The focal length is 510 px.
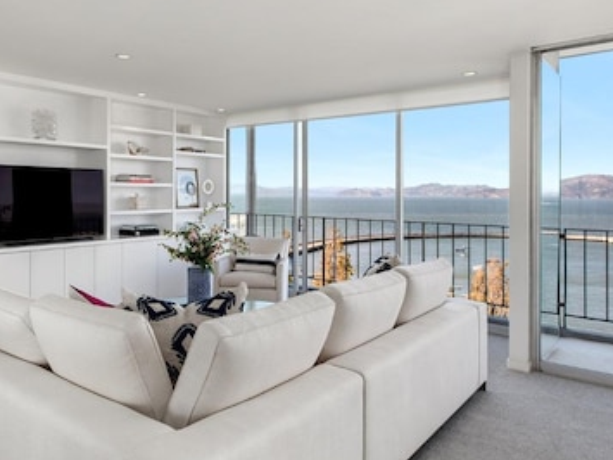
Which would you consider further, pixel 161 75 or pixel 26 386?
pixel 161 75

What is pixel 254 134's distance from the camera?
22.1ft

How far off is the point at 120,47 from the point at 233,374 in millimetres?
2828

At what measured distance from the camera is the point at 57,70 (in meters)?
4.07

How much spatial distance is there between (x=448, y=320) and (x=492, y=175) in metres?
3.09

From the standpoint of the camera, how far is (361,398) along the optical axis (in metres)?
1.96

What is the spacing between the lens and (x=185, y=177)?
6252 mm

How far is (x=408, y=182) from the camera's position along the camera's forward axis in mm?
5562

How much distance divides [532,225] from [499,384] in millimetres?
1141

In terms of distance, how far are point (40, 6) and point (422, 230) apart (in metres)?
4.49

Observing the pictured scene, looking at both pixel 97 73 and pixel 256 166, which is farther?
pixel 256 166

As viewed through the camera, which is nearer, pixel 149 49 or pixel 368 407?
pixel 368 407

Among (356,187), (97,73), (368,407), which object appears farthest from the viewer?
(356,187)

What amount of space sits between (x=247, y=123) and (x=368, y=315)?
15.3 feet

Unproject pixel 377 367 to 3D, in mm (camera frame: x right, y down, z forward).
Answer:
(264, 542, 2092)

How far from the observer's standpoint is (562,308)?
445 centimetres

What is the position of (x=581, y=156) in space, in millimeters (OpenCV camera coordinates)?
(2177, -599, 4513)

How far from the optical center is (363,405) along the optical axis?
1.97m

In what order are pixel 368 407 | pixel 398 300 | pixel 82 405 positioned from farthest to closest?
pixel 398 300, pixel 368 407, pixel 82 405

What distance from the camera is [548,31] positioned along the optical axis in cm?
348

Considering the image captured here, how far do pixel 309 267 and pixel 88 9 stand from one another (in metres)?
4.40

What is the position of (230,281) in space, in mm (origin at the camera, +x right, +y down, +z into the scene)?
(-767, 497, 4959)

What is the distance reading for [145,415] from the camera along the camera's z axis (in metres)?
1.57
